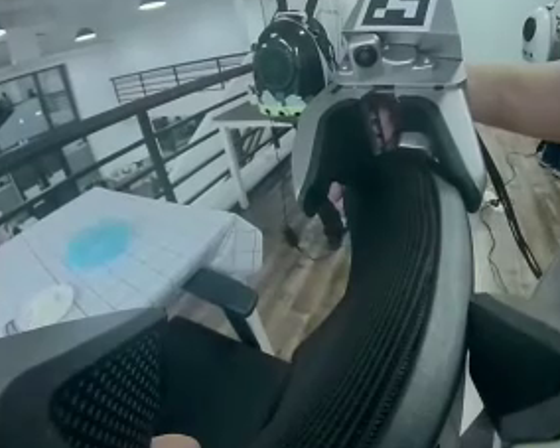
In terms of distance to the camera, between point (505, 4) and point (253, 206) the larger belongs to point (505, 4).
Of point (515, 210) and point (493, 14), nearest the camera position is point (515, 210).
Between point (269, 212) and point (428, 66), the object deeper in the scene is point (269, 212).
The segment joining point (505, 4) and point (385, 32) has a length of 17.7ft.
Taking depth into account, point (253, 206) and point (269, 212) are 0.5ft apart.
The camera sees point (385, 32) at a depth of 0.6ft.
